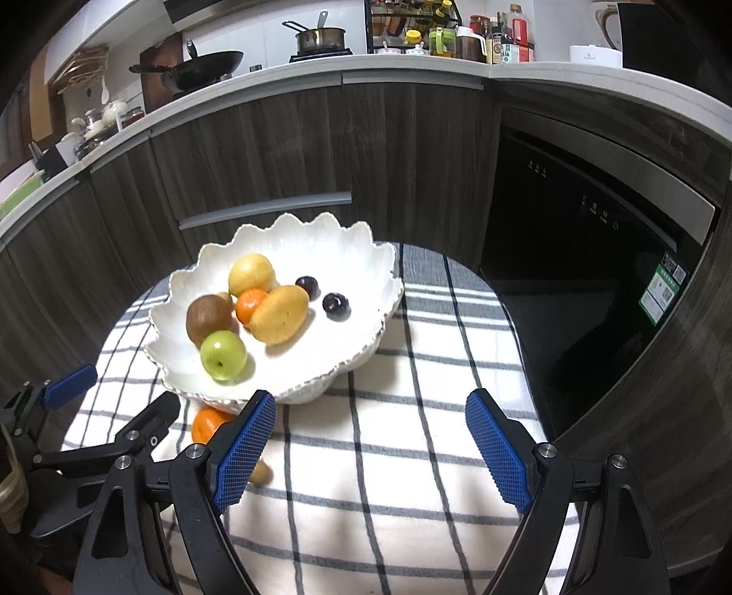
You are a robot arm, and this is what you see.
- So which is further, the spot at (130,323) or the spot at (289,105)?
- The spot at (289,105)
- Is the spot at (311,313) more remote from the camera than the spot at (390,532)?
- Yes
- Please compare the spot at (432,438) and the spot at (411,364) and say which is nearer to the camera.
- The spot at (432,438)
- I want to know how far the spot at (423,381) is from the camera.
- 25.8 centimeters
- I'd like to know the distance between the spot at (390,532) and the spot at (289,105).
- 81.3 centimeters
